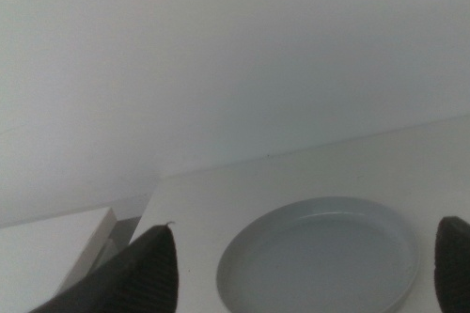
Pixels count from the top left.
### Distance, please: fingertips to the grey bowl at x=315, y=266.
Close to 29.8 cm.

